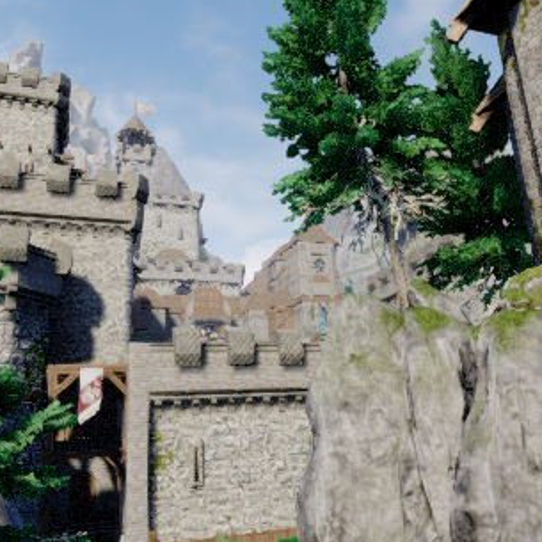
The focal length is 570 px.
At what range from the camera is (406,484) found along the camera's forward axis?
9.11 m

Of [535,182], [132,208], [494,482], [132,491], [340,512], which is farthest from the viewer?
[132,208]

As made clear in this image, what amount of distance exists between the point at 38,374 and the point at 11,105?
29.5 meters

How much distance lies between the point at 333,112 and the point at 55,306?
23.8 metres

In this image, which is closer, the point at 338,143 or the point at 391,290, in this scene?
the point at 338,143

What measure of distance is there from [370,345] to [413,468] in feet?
11.3

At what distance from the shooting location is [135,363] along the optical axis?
30.1 m

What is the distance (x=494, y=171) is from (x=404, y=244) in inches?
2217

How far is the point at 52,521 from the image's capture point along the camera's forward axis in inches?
1271

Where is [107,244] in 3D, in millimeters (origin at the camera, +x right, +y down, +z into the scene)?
(-10763, -1781, 38031)

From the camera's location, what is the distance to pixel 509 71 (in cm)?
1104

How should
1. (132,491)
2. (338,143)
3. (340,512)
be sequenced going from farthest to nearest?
(132,491) → (338,143) → (340,512)

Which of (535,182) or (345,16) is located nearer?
(535,182)

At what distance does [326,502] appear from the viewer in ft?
31.5

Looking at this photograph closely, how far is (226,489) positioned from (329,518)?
22.3 metres

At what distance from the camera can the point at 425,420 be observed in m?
9.27

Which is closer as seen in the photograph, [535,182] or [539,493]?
[539,493]

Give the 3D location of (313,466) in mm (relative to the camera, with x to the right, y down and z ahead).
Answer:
(780, 3488, 10166)

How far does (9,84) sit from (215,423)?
37798 millimetres

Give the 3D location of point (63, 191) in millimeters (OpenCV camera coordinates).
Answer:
(-13445, -5214, 37369)

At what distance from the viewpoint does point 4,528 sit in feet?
34.4

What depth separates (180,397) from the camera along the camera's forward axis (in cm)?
3039

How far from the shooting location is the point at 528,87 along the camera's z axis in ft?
33.7
